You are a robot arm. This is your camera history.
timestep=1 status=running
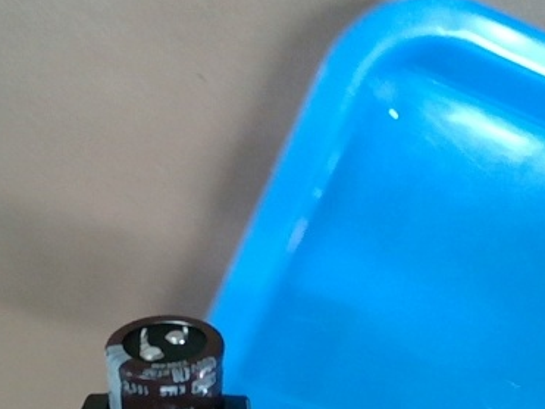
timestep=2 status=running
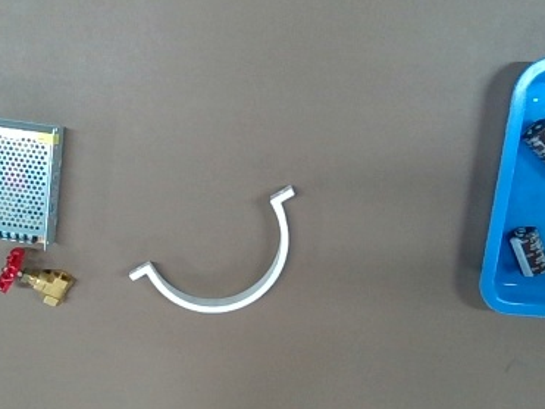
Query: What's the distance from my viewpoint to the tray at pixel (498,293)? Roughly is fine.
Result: 63 centimetres
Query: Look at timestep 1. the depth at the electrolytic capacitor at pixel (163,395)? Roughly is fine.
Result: 13 centimetres
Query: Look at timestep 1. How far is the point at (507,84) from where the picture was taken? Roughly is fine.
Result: 21 centimetres
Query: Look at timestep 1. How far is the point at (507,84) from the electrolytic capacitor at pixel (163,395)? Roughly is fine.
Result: 16 centimetres
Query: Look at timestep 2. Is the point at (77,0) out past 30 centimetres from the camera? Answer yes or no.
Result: yes
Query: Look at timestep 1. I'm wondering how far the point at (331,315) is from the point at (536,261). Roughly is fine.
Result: 9 centimetres
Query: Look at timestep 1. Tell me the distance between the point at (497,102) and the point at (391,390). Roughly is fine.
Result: 13 centimetres
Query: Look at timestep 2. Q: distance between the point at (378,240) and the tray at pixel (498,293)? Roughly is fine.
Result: 14 centimetres
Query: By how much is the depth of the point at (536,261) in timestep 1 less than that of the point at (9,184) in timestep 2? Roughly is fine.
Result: 32 centimetres
